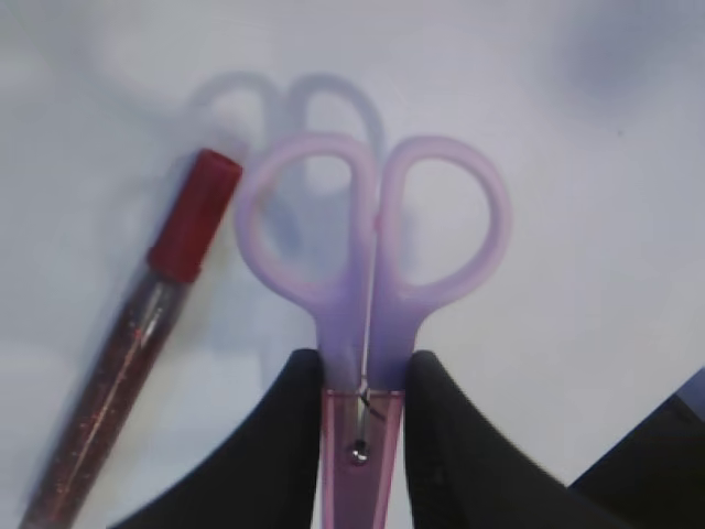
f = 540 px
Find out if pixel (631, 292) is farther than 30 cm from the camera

No.

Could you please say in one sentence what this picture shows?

A pair of scissors with pale purple handles is held between two dark gripper fingers above a light surface, beside a dark red tube with a red cap.

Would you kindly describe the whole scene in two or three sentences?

Two dark gripper fingers hold a pair of light purple scissors, with the handle loops pointing towards the top of the picture. To the left, a slim dark red tube with a red cap lies on a pale surface, where soft shadows also fall. Something dark is partly visible at the lower right edge.

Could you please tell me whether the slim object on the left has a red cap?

Yes, it has a red cap.

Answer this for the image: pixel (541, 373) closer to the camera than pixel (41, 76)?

No.

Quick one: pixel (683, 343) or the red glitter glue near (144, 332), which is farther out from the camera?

pixel (683, 343)

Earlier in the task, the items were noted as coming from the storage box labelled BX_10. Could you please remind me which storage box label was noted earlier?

BX_10

